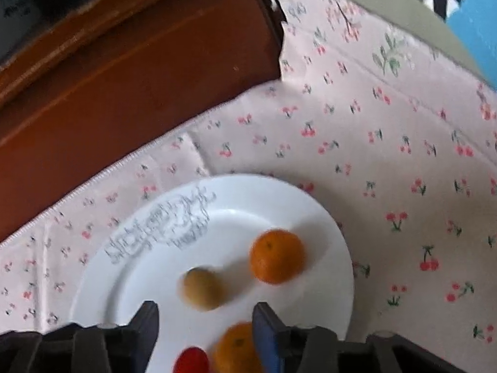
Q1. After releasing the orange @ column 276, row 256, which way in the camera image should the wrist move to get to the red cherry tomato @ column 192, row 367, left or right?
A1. left

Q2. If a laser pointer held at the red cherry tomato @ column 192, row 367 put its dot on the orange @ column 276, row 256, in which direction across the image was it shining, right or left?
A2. right

